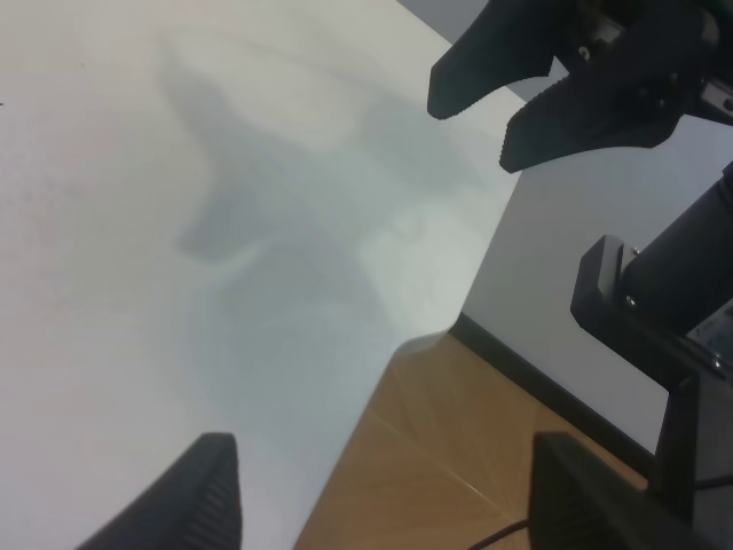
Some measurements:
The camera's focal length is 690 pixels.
**Guess how far the surface at (207, 225) is from the lens. Report lengths in millimeters. No need to be exact. Tell me briefly.**
310 mm.

**Guess how far the surface at (245, 430) is from the lens. Report lengths in millimeters. No need to be exact. Tell me briefly.**
270 mm.

**Guess how far the surface at (272, 62) is from the lens. Report lengths in millimeters. No need to be exact. Tell me briefly.**
387 mm.

**Guess how far the surface at (399, 40) is from the lens. Report lengths in millimeters. No need to be exact. Tell me briefly.**
463 mm.

**Guess how far the surface at (409, 107) is from the lens. Report lengths in millimeters. No need to be exact. Tell me briefly.**
434 mm.

**Guess how far the surface at (218, 102) is from the lens. Report lengths in millimeters. No need to be exact. Tell me briefly.**
349 mm.

